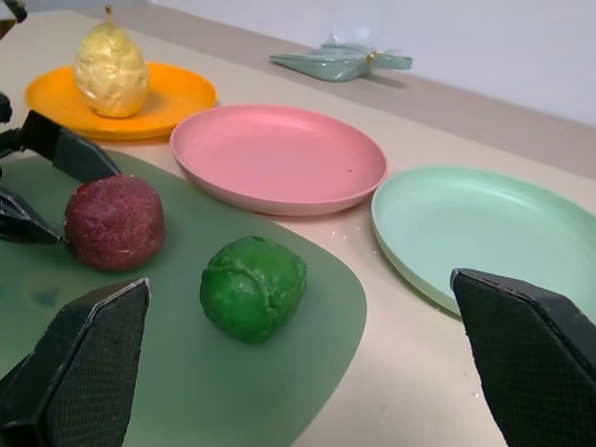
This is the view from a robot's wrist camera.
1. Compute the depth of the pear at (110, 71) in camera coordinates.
39.9 centimetres, roughly.
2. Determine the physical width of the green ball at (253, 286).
5.0 centimetres or so.
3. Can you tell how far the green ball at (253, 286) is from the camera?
20.9 centimetres.
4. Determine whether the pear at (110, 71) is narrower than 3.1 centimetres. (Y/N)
N.
